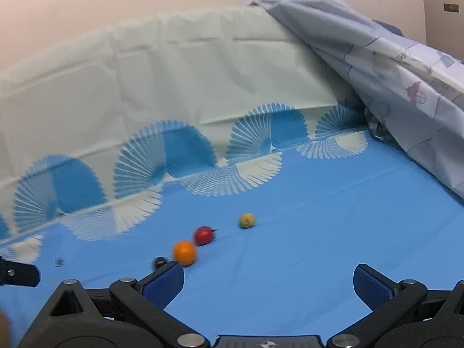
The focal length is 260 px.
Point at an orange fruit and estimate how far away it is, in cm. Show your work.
Pixel: (183, 251)
Endpoints: (176, 243), (194, 261)
Apparent span = √((194 − 176)² + (261 − 243)²) = 25 px
Physical span ≈ 3.9 cm
Depth = focal length × physical span ÷ apparent span = 260 × 3.9 ÷ 25 = 40.6 cm
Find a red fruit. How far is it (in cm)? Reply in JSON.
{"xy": [204, 233], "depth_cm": 42.0}
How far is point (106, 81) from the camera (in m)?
0.478
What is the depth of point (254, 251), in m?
0.404
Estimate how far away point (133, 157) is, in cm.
55.8
